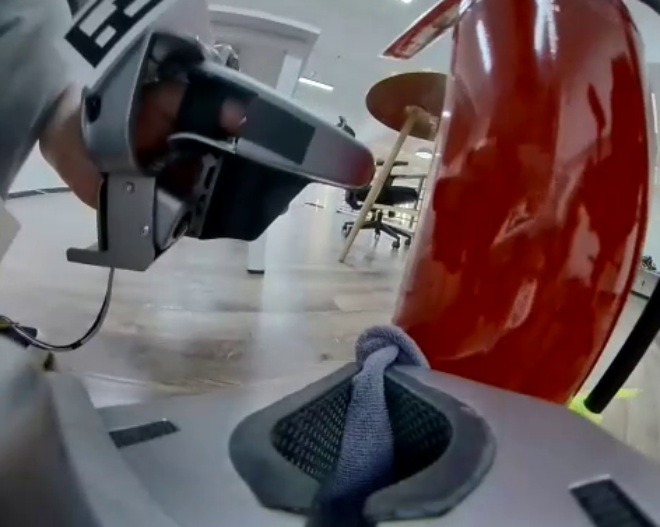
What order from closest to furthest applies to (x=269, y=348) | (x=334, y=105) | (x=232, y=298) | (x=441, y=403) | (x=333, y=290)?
1. (x=441, y=403)
2. (x=269, y=348)
3. (x=232, y=298)
4. (x=333, y=290)
5. (x=334, y=105)

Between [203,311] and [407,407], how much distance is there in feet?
1.524

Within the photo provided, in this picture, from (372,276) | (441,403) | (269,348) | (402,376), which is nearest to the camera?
(441,403)

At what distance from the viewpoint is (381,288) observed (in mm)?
722

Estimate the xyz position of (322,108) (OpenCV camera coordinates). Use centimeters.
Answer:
(-35.8, -433.2, 515.2)

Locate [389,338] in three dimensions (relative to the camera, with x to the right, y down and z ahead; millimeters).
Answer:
(30, 39, 101)

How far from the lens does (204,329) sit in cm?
37.1

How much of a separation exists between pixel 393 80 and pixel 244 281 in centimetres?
79.2

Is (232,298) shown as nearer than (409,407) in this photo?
No

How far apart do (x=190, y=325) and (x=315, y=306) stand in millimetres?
281

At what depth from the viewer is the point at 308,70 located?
13.386 feet

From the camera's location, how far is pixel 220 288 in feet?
1.763

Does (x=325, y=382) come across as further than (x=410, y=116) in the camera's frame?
No

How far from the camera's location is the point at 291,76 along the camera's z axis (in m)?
0.500

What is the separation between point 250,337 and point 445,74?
0.830 metres

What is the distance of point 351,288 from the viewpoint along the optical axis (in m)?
0.690

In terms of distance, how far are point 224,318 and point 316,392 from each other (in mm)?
409

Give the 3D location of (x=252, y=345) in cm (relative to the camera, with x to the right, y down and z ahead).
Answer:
(-13.8, 14.3, 35.6)

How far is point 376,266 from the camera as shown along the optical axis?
3.299 feet

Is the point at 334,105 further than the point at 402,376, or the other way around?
the point at 334,105

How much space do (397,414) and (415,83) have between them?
81.1 cm

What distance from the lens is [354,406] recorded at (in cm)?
8.7

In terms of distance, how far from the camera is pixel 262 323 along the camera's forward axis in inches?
16.79
